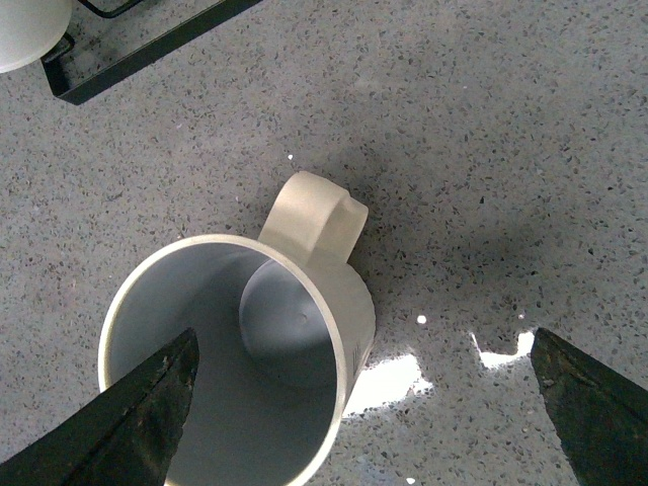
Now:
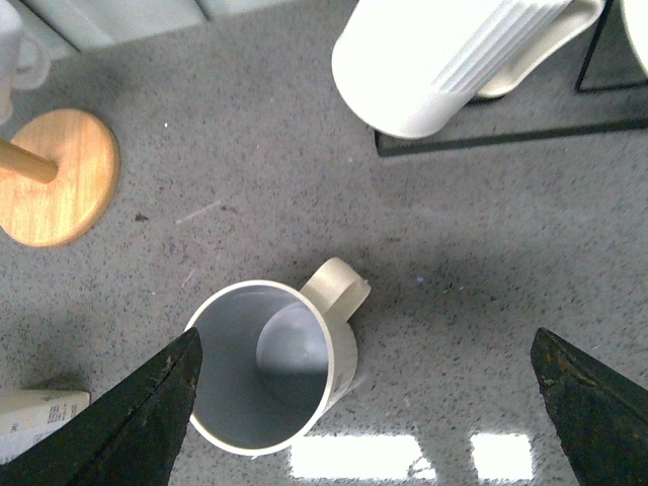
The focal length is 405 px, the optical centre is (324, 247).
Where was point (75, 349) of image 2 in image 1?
out of view
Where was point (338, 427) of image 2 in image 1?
hidden
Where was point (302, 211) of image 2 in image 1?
[19, 198]
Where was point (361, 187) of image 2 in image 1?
[68, 148]
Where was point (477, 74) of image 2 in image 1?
out of view
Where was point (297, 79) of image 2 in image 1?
out of view
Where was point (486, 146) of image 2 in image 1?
[177, 49]
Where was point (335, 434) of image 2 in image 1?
hidden
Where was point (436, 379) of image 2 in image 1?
hidden
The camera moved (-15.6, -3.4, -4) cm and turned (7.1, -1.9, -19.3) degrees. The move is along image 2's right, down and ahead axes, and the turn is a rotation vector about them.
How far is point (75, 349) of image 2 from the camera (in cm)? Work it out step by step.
Same point in image 1: out of view, so can't triangulate
Estimated depth ≈ 33.1 cm
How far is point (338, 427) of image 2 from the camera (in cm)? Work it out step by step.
Same point in image 1: hidden, so can't triangulate
Estimated depth ≈ 27.0 cm
